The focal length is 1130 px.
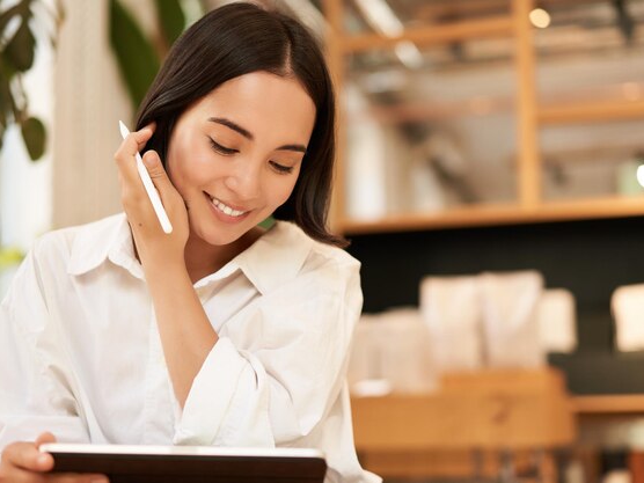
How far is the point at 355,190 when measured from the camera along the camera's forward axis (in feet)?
17.1

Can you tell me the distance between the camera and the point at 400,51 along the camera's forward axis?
17.1ft

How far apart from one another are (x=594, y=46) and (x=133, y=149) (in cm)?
404

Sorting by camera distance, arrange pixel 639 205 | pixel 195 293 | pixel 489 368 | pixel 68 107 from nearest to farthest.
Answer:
pixel 195 293, pixel 68 107, pixel 489 368, pixel 639 205

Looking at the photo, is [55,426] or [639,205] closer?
[55,426]

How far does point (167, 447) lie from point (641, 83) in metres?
4.25

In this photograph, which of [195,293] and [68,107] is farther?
[68,107]

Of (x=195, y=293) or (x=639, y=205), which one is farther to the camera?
(x=639, y=205)

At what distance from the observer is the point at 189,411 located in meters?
1.13

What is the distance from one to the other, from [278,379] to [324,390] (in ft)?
0.17

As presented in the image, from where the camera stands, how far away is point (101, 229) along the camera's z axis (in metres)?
1.37

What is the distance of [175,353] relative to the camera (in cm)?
117

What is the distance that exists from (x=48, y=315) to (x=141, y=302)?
4.3 inches

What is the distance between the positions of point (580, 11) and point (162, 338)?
412cm

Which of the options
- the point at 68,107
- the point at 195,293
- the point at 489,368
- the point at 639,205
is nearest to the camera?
the point at 195,293

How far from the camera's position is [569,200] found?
484cm

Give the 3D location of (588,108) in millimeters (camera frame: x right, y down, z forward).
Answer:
(1152, -575, 4874)

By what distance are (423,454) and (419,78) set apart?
86.0 inches

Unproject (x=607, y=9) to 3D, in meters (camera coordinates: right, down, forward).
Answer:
(1.23, -1.00, 4.88)

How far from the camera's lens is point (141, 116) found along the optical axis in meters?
1.33

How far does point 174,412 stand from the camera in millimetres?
1212

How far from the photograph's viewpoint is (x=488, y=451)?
355 cm

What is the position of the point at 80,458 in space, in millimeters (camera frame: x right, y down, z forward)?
(-209, 188, 978)
